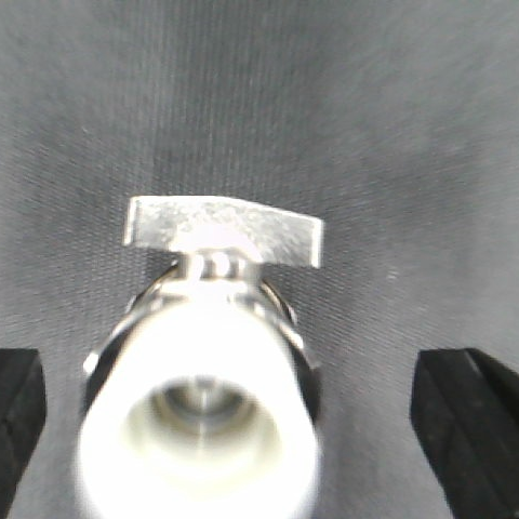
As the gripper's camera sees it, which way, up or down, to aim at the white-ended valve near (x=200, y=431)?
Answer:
down
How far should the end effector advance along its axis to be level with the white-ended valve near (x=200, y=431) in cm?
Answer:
0.8 cm
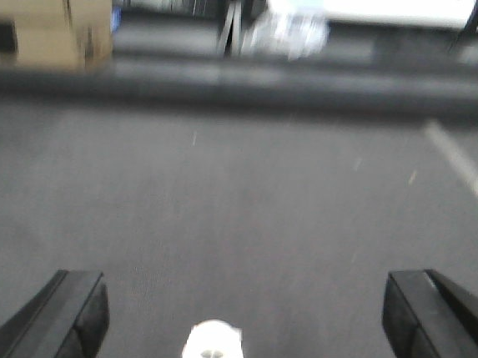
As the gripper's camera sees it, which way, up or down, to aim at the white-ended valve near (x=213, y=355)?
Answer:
down
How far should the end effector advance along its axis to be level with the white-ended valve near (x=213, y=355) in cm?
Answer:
16.0 cm
